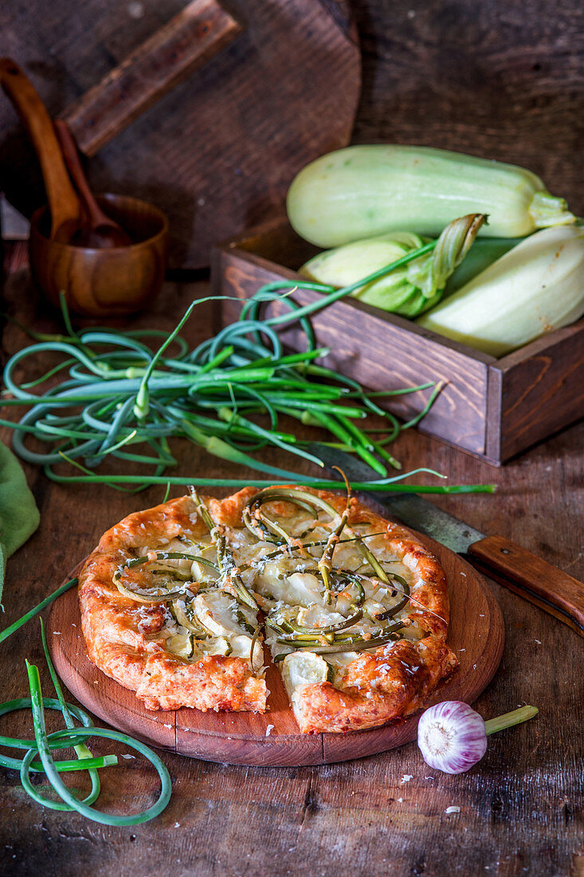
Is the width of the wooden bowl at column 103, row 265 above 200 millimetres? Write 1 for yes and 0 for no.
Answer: 0
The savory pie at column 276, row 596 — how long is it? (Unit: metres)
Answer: approximately 0.230 metres
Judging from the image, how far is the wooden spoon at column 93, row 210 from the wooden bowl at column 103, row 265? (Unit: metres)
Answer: approximately 0.087 metres
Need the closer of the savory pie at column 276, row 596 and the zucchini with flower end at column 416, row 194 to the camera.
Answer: the savory pie
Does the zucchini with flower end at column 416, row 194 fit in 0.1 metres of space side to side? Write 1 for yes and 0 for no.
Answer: 1
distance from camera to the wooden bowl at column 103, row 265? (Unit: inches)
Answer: approximately 44.0 inches
